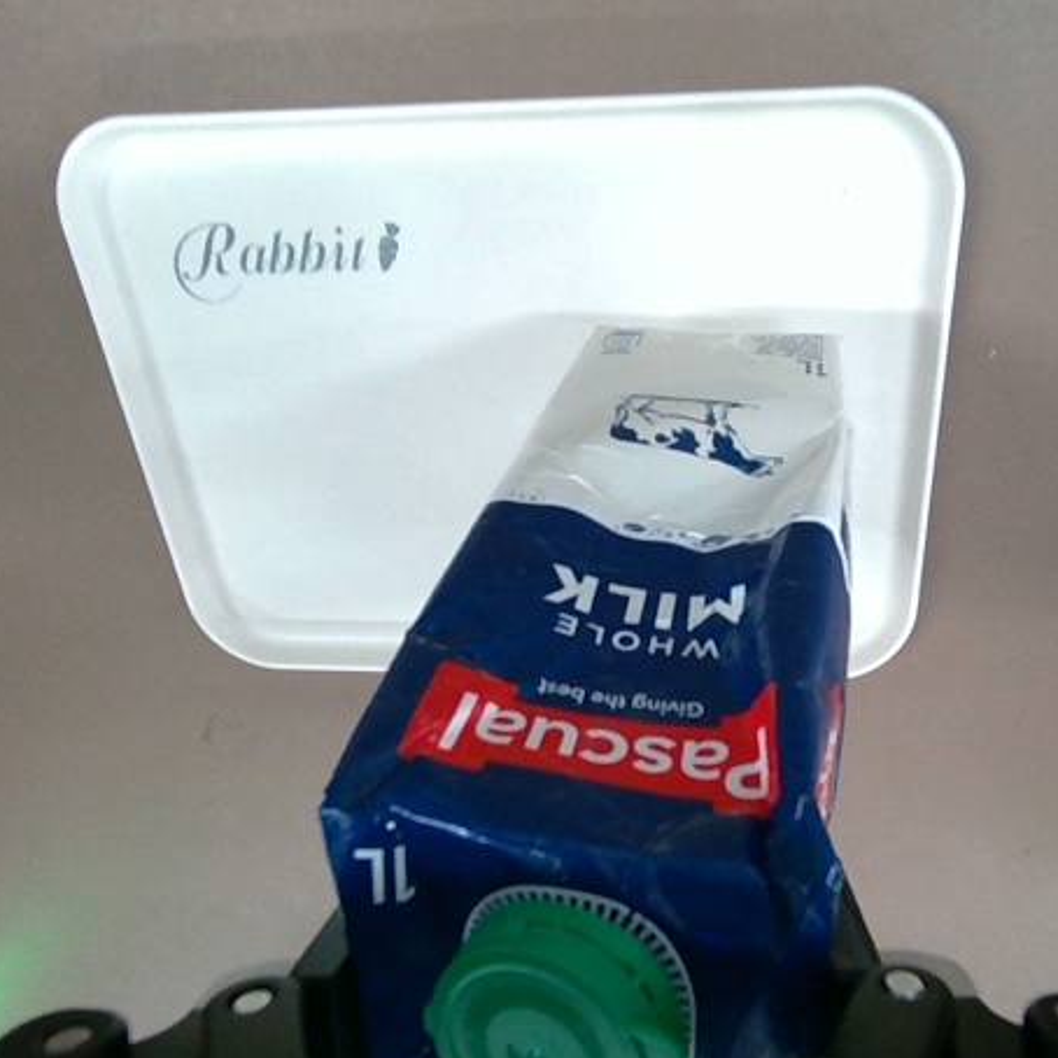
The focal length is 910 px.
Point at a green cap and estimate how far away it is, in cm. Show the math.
Position in the image: (555, 1019)
Endpoints: (427, 1009), (683, 1009)
Apparent span = 683 - 427 = 256 px
Actual span ≈ 3.2 cm
Distance from the camera = focal length * actual span / apparent span = 910 * 3.2 / 256 = 11.4 cm
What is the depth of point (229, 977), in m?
0.53
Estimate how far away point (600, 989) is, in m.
0.10
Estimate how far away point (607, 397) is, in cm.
22.0
